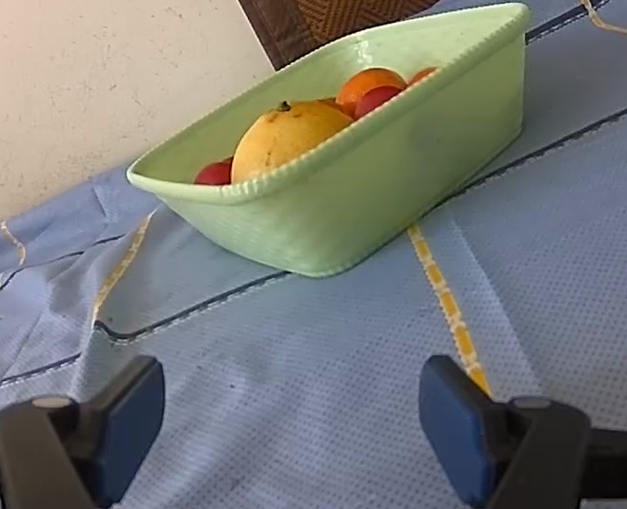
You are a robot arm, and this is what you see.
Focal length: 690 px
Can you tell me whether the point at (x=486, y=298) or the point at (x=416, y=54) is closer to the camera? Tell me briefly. the point at (x=486, y=298)
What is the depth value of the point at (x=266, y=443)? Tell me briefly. Its depth is about 8.3 inches.
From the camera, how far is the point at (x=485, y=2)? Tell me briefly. Around 17.7 inches.
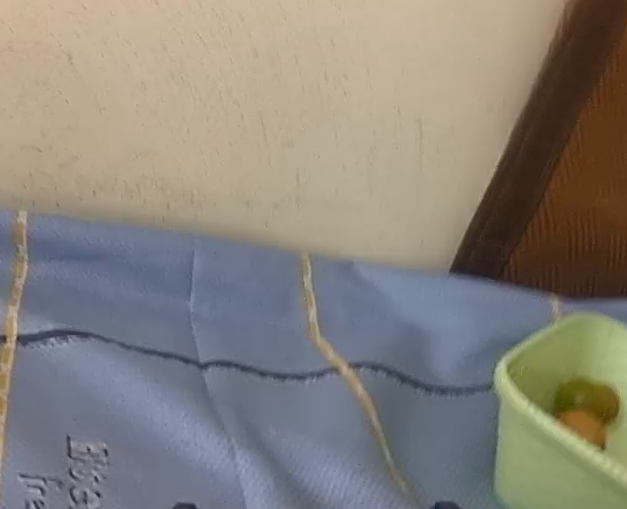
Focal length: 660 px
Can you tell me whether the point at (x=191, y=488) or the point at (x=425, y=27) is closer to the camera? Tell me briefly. the point at (x=191, y=488)
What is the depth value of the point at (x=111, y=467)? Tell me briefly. Its depth is about 8.2 inches.
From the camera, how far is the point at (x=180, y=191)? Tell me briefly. Around 14.4 inches.
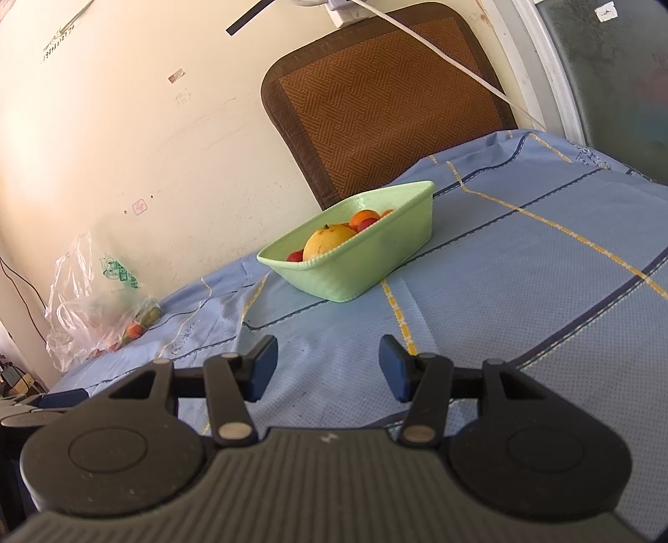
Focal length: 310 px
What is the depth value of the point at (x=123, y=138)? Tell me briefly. Its depth is about 18.8 inches.
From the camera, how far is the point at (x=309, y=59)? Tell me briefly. Around 16.0 inches.
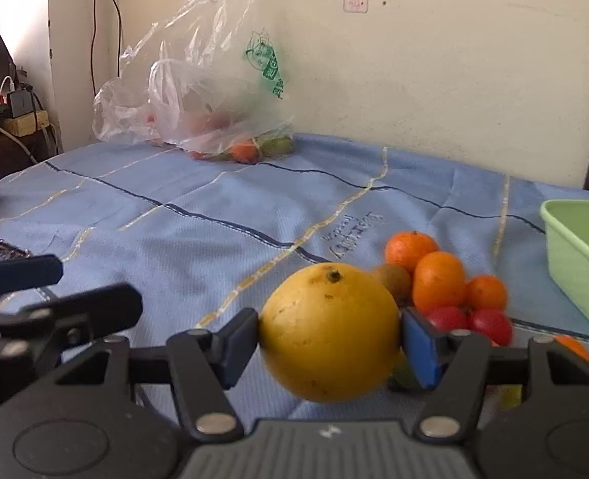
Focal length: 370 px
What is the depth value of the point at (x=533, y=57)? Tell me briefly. Its depth is about 13.2 inches.
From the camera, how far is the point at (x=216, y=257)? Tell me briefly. Around 11.5 inches.
